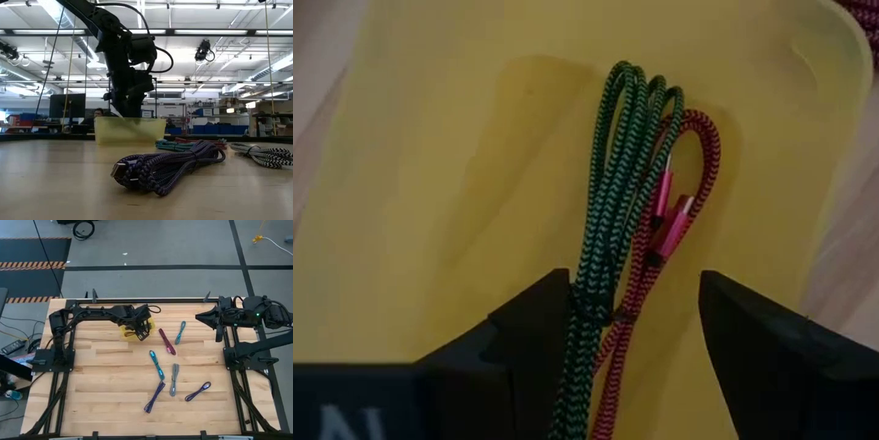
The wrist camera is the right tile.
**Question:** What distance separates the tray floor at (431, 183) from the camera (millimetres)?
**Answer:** 168 millimetres

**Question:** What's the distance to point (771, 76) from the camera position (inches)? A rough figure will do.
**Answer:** 6 inches

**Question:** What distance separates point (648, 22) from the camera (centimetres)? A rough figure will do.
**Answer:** 16 centimetres

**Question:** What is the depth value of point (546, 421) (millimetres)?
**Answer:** 82 millimetres

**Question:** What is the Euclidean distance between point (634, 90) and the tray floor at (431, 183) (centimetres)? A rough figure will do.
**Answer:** 9 centimetres

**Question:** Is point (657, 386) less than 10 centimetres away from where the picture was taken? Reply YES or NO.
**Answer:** NO

